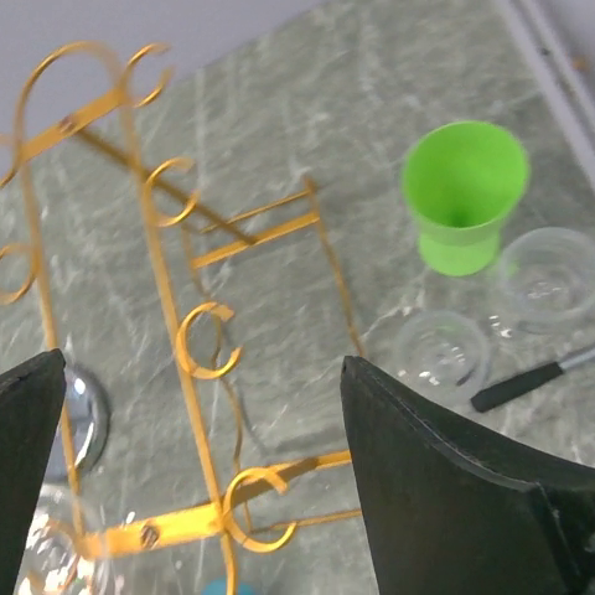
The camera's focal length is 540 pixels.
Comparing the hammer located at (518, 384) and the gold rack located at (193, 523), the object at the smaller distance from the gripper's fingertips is the gold rack.
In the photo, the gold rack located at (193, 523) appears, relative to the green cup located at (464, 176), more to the left.
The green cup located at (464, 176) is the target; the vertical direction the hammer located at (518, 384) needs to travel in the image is up.
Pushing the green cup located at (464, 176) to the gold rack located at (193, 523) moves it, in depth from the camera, closer
